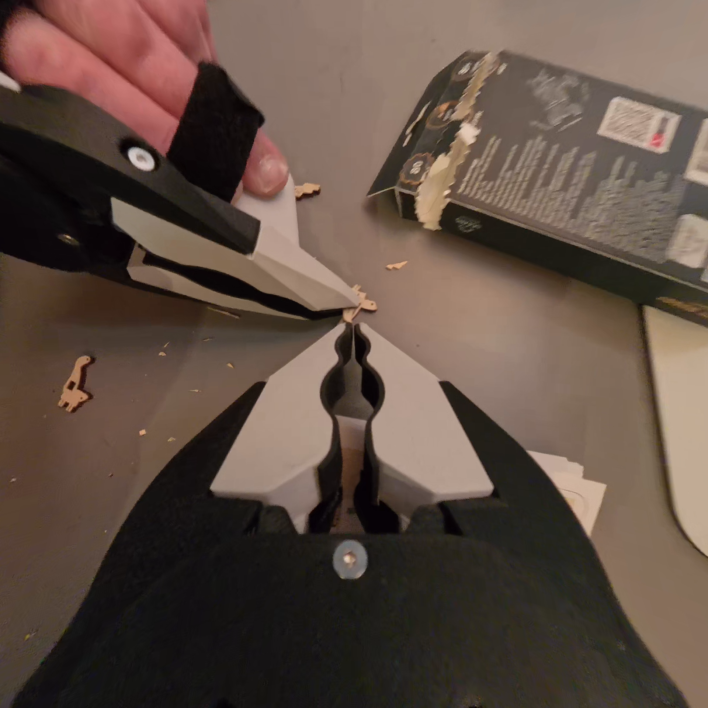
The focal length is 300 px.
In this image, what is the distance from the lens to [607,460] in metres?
0.149

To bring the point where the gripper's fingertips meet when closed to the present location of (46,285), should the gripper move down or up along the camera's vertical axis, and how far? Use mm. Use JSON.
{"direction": "up", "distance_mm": 29}

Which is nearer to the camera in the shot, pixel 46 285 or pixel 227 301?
pixel 227 301

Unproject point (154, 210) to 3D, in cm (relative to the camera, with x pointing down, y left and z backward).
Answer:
(-4.3, 5.9, -8.8)

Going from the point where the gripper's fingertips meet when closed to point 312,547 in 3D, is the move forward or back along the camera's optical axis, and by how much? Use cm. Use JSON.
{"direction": "back", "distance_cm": 10.2}

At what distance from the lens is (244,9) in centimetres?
21.5

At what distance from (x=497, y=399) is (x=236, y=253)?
14.3cm

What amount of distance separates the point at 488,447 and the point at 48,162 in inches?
5.21

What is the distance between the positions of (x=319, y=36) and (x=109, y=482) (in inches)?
12.44

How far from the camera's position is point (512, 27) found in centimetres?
19.5

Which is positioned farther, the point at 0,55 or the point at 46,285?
the point at 46,285

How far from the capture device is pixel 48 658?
0.137 ft

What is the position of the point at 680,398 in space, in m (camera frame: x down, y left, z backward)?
(0.022, -0.164, -0.149)

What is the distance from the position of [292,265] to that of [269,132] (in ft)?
0.458

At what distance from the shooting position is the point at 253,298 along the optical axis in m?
0.142

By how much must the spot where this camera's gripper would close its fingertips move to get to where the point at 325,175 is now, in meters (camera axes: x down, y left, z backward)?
(-0.098, 0.019, -0.036)

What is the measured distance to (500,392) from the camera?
159 millimetres

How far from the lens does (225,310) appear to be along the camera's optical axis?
0.178 meters

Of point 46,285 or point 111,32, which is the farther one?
point 46,285

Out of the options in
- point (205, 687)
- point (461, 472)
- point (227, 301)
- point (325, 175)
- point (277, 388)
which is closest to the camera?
point (205, 687)

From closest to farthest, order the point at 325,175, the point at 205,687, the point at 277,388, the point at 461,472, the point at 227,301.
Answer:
the point at 205,687 → the point at 461,472 → the point at 277,388 → the point at 227,301 → the point at 325,175

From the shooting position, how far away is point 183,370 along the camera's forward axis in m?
0.174

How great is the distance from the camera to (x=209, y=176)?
0.328 feet

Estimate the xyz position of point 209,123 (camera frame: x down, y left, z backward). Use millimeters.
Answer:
(-75, 47, -97)

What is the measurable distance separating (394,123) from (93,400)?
0.251 m

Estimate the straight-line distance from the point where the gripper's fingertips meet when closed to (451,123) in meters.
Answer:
0.115

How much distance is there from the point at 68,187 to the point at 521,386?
0.197 metres
